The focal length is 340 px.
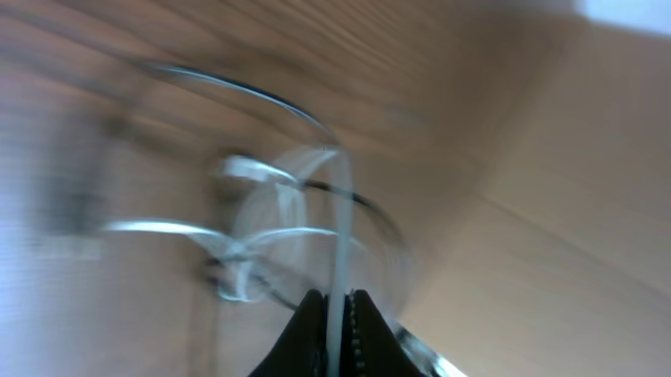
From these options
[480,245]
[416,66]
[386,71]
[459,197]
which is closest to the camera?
[386,71]

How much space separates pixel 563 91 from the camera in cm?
70.4

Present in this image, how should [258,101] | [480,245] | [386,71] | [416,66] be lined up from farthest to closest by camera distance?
[480,245] > [416,66] > [386,71] > [258,101]

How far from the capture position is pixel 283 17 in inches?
7.71

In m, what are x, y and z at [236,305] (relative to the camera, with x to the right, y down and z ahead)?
(-0.093, 0.106, 0.310)

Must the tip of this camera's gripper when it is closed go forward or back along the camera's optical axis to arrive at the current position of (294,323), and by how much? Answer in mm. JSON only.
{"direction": "back", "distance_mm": 22}

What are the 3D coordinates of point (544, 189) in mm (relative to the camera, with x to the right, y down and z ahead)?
(444, 0, 727)

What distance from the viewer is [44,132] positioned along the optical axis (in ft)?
0.468

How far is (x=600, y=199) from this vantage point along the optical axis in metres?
0.672

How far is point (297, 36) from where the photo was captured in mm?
210

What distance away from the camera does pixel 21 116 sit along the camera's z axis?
0.135m

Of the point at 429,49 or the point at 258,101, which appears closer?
the point at 258,101

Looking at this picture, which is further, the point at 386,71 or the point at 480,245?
the point at 480,245

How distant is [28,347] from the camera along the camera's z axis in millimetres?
187

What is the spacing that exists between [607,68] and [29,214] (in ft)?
2.877

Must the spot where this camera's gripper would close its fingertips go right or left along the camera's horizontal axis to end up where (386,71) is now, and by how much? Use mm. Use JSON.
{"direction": "right", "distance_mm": 42}

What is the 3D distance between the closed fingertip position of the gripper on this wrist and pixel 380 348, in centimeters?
3.3

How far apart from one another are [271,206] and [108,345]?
0.470 ft

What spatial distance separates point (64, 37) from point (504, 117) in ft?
2.095

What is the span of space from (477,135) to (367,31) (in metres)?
0.364

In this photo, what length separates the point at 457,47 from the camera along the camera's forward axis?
361mm

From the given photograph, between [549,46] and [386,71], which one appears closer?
[386,71]

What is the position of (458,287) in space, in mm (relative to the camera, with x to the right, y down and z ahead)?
(295, 241, 831)

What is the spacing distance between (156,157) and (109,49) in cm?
5.9

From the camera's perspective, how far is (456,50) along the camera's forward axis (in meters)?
0.362

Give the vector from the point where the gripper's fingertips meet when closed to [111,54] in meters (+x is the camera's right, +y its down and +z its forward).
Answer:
(-0.097, -0.092, 0.051)
